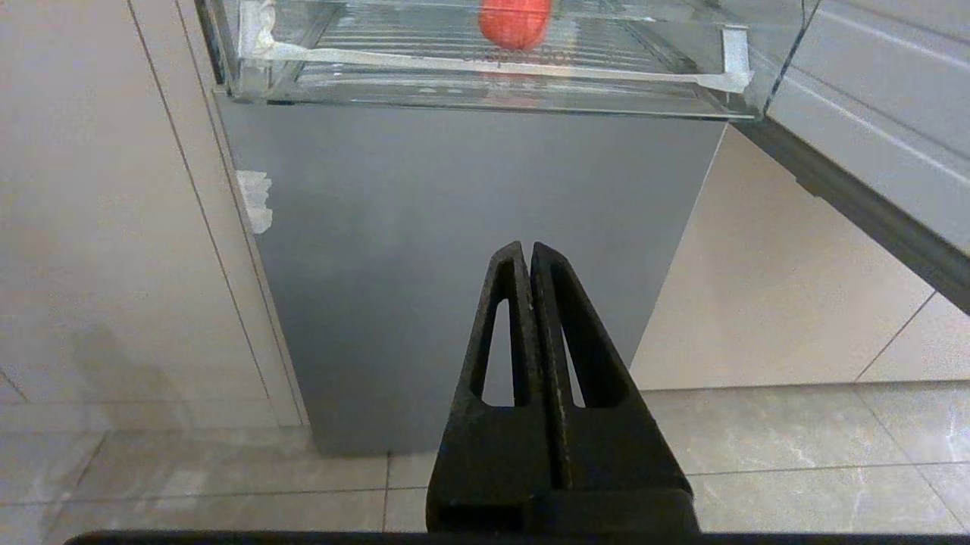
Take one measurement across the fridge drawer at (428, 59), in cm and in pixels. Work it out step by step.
Physical span ≈ 47.0 cm
Opposite edges: (219, 59), (789, 59)
Span in pixels = 789 - 219 = 570 px
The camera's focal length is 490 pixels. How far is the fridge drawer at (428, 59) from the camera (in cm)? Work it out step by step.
Distance = focal length * physical span / span in pixels = 490 * 47.0 / 570 = 40.4 cm
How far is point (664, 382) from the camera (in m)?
1.153
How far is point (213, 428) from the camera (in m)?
1.070
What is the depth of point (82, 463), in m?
1.001
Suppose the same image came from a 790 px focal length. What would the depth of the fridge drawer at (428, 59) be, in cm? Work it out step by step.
Distance = focal length * physical span / span in pixels = 790 * 47.0 / 570 = 65.1 cm
